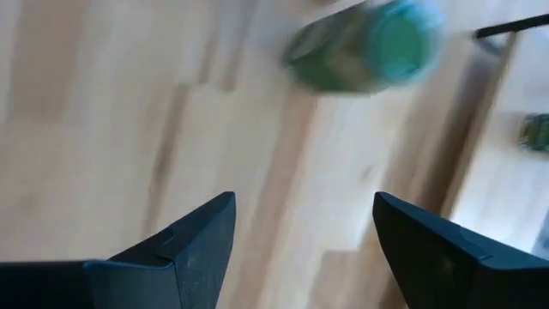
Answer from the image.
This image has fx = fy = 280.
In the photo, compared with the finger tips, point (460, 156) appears higher.
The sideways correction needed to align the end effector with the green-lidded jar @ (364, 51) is 3 centimetres right.
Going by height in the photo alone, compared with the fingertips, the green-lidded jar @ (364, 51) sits higher.
